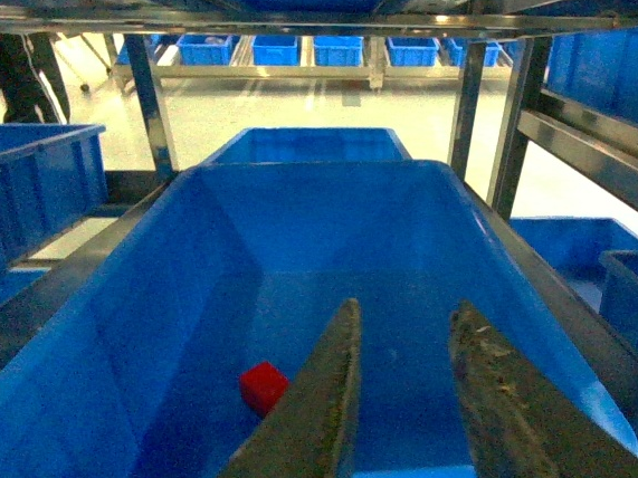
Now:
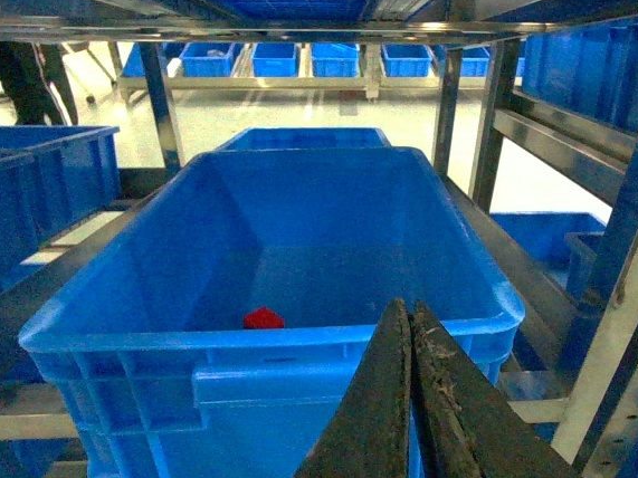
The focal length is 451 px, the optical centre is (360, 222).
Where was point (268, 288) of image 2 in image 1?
[270, 327]
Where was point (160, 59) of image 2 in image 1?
[149, 52]
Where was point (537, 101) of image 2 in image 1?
[570, 102]
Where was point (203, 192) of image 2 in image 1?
[193, 215]
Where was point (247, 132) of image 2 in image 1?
[245, 133]
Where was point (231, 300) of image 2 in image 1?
[226, 344]
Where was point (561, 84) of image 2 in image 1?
[599, 82]
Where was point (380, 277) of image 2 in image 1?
[399, 313]
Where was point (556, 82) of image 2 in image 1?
[593, 79]
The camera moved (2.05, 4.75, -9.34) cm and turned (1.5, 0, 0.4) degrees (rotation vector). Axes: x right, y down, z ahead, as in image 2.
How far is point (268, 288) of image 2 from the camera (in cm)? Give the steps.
Same point in image 1: (270, 327)
Lens distortion: small
Without the rotation = (270, 327) rotated by (-1.5, 0, -0.4) degrees = (270, 340)
Shift in y = 340 - 288 = 52 px
Pixels from centre = 340 - 222 = 118 px
Depth = (focal length × move down - pixels from centre × move ahead) / shift = (451 × 4.75 - 118 × (-9.34)) / 52 = (2142.25 - (-1102.12)) / 52 = 3244.37 / 52 = 62.4 cm
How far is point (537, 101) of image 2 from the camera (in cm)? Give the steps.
Same point in image 1: (570, 102)
Lens distortion: small
Without the rotation = (570, 102) rotated by (-1.5, 0, -0.4) degrees = (568, 113)
Shift in x = 568 - 537 = 31 px
Pixels from centre = 568 - 360 = 208 px
Depth = (focal length × move right - pixels from centre × move ahead) / shift = (451 × 2.05 - 208 × (-9.34)) / 31 = (924.55 - (-1942.72)) / 31 = 2867.27 / 31 = 92.5 cm
